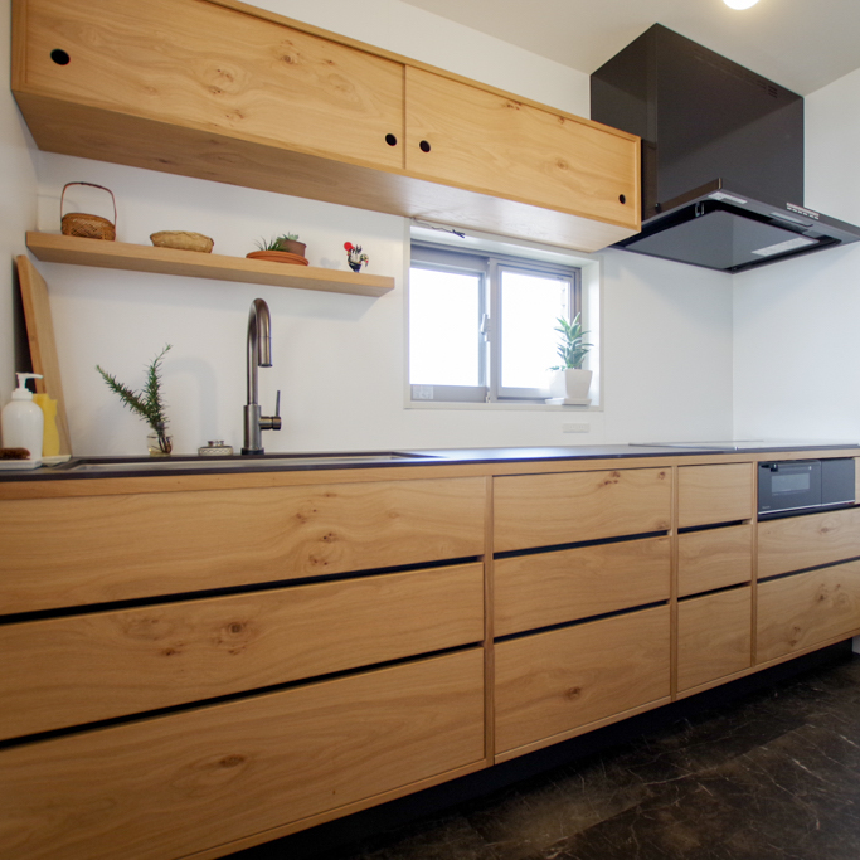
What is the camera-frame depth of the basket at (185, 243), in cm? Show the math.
Edge pixels: (149, 236), (213, 243)
Real span parallel to the image plane ≈ 17.6 cm
Apparent span = sqrt((213 - 149)^2 + (243 - 236)^2) = 64 px
Focal length ≈ 540 px
Distance from the camera = focal length * real span / apparent span = 540 * 17.6 / 64 = 148.5 cm
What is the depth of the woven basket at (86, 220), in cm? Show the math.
Edge pixels: (87, 182), (87, 238)
Real span parallel to the image plane ≈ 14.2 cm
Apparent span = 238 - 182 = 56 px
Distance from the camera = focal length * real span / apparent span = 540 * 14.2 / 56 = 136.9 cm
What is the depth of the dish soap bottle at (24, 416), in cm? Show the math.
Edge pixels: (31, 373), (31, 459)
Real span parallel to the image plane ≈ 17.0 cm
Apparent span = 459 - 373 = 86 px
Distance from the camera = focal length * real span / apparent span = 540 * 17.0 / 86 = 106.7 cm
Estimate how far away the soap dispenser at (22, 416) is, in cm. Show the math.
Edge pixels: (31, 373), (31, 459)
Real span parallel to the image plane ≈ 17.0 cm
Apparent span = 459 - 373 = 86 px
Distance from the camera = focal length * real span / apparent span = 540 * 17.0 / 86 = 106.7 cm
